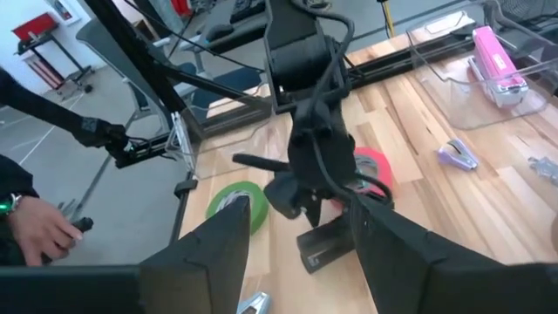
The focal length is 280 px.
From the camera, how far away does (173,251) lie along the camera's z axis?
0.06m

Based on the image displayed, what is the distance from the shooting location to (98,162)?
2.86m

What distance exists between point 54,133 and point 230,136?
4458 millimetres

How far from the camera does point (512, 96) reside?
1.481ft

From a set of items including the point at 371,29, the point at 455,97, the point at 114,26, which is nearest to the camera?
the point at 455,97

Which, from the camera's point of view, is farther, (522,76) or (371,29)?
(371,29)

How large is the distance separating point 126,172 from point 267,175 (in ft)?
7.66

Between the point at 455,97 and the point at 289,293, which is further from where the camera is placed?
the point at 455,97

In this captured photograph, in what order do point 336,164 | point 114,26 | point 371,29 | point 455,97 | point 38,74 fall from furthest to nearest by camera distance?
1. point 38,74
2. point 371,29
3. point 114,26
4. point 455,97
5. point 336,164

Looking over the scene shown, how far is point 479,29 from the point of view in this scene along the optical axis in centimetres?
54.4

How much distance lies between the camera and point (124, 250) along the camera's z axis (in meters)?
1.82

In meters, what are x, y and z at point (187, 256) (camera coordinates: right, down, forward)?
(-0.019, 0.021, 0.061)

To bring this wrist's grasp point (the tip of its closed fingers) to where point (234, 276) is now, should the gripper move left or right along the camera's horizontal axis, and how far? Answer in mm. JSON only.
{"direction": "left", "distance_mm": 22}

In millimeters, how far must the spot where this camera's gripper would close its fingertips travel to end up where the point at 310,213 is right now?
324

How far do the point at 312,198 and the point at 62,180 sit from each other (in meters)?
3.37

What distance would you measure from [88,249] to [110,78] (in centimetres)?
368.9

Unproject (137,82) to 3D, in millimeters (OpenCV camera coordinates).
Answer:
(-614, -334, 1235)

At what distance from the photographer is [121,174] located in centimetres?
253.2

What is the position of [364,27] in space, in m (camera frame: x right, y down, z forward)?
(0.876, -1.315, 2.820)

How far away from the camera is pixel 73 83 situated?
5.17 meters

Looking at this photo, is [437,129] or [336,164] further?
[437,129]

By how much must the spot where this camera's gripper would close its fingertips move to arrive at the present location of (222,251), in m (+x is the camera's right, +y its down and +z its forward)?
(-0.023, 0.003, -0.044)

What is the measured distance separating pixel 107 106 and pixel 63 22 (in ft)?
8.11

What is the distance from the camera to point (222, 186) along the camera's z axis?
0.63m

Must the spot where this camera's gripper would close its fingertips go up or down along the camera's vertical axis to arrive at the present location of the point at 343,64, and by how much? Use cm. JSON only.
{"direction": "up", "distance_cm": 11.7}

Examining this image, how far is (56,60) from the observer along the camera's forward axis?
5.07m

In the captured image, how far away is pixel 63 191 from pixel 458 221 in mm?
3254
